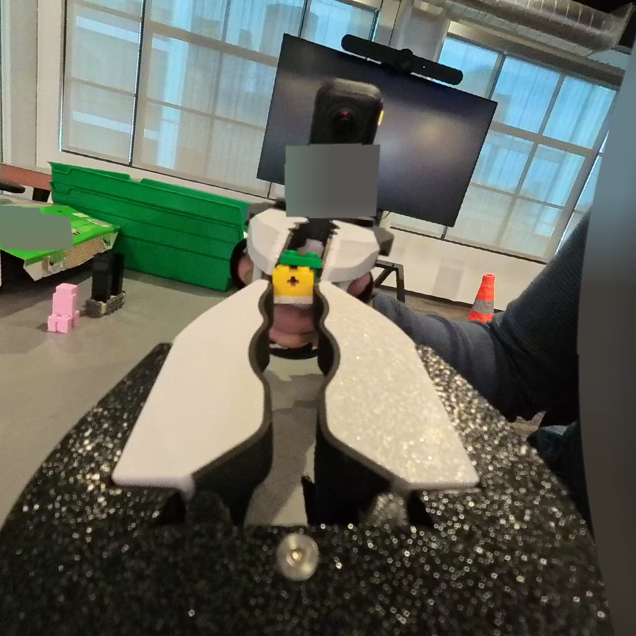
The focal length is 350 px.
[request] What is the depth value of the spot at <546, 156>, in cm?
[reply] 436.0
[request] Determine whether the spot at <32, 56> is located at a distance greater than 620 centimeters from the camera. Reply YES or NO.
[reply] NO
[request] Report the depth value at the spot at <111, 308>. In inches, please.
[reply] 14.1
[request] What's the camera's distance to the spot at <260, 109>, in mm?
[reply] 3751
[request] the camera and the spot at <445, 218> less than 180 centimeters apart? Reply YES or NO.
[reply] NO
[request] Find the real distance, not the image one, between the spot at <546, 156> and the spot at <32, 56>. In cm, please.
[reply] 558.2
